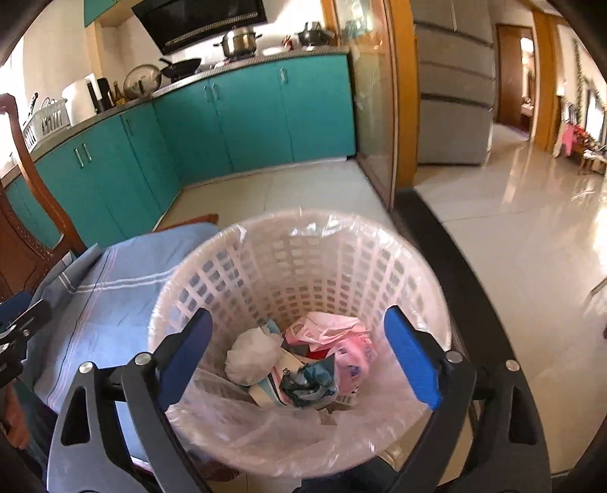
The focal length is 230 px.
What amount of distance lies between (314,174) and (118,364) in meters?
1.404

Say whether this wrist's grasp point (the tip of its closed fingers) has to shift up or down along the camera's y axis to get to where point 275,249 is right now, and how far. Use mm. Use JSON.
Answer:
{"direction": "up", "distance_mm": 33}

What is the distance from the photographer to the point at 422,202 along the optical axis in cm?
104.1

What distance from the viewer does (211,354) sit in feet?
0.834

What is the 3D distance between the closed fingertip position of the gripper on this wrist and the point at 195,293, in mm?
164

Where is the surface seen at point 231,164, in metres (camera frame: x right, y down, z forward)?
(-0.469, -0.559, 1.478)

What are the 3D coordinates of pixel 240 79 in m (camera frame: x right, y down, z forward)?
(-0.355, -0.994, 1.089)

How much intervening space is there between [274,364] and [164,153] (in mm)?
1544

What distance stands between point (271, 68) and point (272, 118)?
332mm

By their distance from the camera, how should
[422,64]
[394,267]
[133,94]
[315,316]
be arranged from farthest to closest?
1. [133,94]
2. [422,64]
3. [315,316]
4. [394,267]

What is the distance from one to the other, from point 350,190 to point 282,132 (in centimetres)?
58.2

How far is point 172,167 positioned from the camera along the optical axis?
1397 millimetres

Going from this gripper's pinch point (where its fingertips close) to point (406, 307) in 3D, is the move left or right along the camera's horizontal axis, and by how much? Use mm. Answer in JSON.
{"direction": "right", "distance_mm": 107}

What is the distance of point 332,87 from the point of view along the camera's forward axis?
1159 mm

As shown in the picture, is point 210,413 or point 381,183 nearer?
point 210,413

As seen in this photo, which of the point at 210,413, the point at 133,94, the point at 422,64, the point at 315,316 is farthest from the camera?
the point at 133,94

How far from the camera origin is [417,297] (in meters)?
0.195

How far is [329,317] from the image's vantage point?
32.9cm

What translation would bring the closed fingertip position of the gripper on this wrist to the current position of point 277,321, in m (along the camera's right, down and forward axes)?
(-0.037, 0.086, 0.236)

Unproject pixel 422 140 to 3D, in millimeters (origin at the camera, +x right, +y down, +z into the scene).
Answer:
(768, -665, 1213)

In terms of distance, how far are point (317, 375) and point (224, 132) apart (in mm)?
1486

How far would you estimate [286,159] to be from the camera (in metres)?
1.485

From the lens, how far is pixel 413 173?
1108 millimetres

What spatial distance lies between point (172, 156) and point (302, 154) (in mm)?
913

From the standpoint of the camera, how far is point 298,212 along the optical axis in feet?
0.916

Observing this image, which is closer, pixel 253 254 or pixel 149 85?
pixel 253 254
